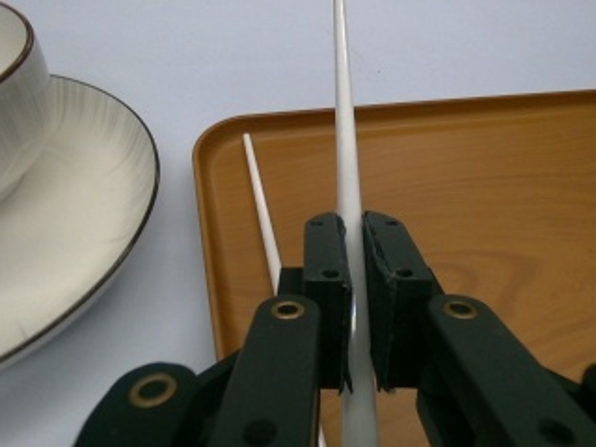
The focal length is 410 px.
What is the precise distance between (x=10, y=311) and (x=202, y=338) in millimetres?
74

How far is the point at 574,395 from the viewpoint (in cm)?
5.8

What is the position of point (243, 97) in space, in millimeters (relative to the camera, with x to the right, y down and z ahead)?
(-37, -84, 273)

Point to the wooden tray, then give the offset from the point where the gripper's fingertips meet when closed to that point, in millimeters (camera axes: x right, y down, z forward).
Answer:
(518, 231), offset (104, -3, 97)

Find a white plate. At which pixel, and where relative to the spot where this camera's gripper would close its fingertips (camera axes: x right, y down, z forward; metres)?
(54, 252), offset (-0.118, 0.005, 0.064)

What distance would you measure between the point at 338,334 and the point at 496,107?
262mm

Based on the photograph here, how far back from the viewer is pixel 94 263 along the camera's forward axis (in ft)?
0.567

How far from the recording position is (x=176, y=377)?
5.9 centimetres

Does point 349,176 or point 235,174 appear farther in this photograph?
point 235,174

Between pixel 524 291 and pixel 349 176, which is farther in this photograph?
pixel 524 291

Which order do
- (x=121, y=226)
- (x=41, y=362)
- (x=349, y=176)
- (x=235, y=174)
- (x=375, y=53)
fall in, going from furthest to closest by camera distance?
1. (x=375, y=53)
2. (x=235, y=174)
3. (x=121, y=226)
4. (x=41, y=362)
5. (x=349, y=176)

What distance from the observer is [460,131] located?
26.5cm

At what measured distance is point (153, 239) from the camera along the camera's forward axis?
7.60 inches

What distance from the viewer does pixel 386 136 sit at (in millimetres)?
254

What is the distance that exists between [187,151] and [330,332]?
18.1cm

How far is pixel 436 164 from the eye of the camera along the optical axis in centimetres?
24.0

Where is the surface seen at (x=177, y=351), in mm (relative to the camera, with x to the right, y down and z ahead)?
(-47, 50, 159)

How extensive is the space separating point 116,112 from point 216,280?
108 millimetres

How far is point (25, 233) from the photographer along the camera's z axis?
0.182m

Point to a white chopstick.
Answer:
(343,131)
